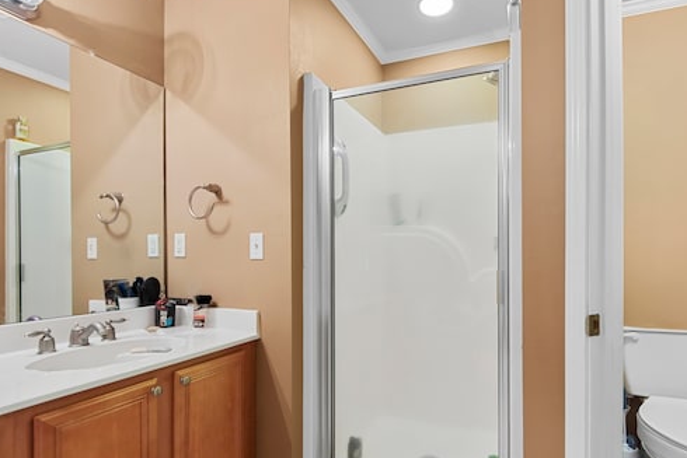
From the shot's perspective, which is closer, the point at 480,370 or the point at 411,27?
the point at 480,370

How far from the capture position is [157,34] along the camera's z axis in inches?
83.3

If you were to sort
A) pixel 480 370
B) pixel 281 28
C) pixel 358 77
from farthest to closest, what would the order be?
pixel 358 77, pixel 281 28, pixel 480 370

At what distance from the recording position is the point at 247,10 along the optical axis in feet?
6.18

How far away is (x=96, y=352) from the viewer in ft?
5.08

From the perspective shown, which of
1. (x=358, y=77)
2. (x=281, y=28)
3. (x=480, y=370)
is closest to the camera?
(x=480, y=370)

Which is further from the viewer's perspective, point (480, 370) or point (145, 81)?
point (145, 81)

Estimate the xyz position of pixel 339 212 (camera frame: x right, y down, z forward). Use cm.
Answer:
(0, -8, 182)

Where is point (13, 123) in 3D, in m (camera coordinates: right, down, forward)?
(-1.27, -0.40, 1.59)

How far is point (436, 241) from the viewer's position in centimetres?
173

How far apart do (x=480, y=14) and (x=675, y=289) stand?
6.47ft

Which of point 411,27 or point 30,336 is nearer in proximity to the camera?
point 30,336

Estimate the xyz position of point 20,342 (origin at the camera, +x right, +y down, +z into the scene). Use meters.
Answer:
(-1.23, 0.45, 1.51)

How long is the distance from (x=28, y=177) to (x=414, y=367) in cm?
190

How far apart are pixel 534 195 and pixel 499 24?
1709 millimetres

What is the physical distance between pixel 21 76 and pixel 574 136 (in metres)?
2.07

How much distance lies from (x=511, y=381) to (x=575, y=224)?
691mm

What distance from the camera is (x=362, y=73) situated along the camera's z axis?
8.06ft

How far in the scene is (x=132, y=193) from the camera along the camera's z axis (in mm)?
1985

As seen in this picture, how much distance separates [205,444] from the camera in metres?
1.45

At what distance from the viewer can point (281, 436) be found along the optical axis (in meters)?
1.63

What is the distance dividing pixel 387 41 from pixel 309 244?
1.68 meters

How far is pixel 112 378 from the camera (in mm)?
1152
